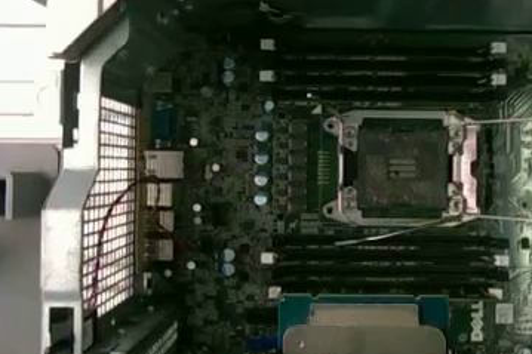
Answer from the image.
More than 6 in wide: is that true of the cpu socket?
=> Nope
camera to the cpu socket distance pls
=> Estimated at 15.2 in.
